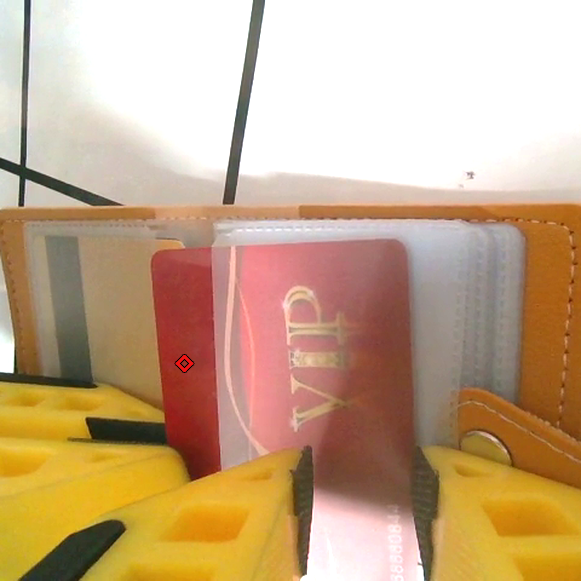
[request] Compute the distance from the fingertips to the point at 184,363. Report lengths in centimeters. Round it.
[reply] 5 cm
